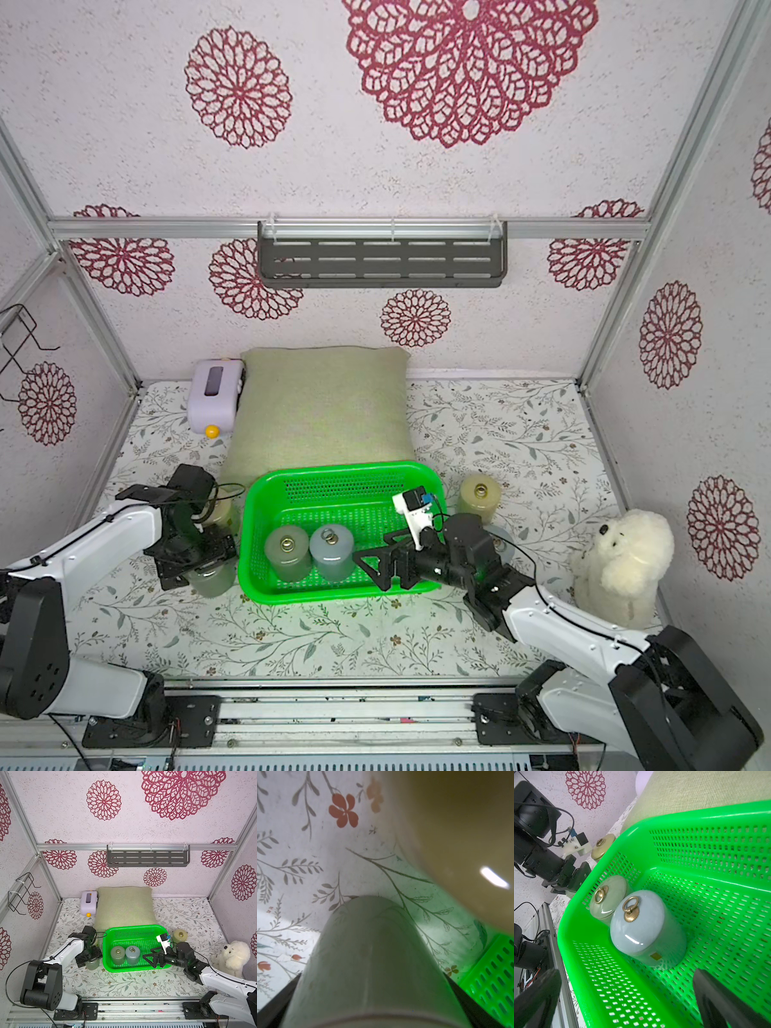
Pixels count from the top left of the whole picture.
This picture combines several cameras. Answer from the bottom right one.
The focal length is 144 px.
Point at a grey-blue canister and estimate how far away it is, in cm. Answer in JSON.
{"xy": [645, 926], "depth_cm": 16.1}
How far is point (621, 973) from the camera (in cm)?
22.5
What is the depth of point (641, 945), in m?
0.16
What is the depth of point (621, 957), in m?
0.27
